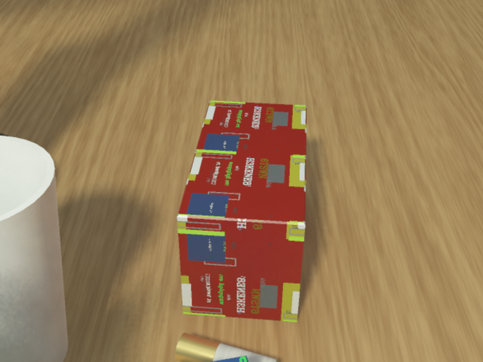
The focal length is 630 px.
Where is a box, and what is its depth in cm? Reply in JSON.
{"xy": [245, 213], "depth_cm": 31.0}
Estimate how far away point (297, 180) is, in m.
0.333
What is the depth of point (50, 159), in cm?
27.5
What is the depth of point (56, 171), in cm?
46.1
